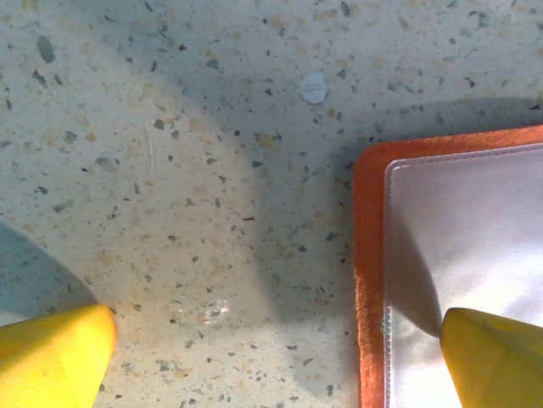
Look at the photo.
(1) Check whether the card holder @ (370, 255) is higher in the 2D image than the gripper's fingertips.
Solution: Yes.
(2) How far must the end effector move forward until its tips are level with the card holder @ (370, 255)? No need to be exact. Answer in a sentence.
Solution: The gripper's remaining advance to be level with the card holder @ (370, 255) is 0.01 m.
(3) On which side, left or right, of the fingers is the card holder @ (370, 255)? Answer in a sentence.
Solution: Measured against the claw, the card holder @ (370, 255) lies right.
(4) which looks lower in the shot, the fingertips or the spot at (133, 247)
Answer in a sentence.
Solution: The fingertips are lower in the shot.
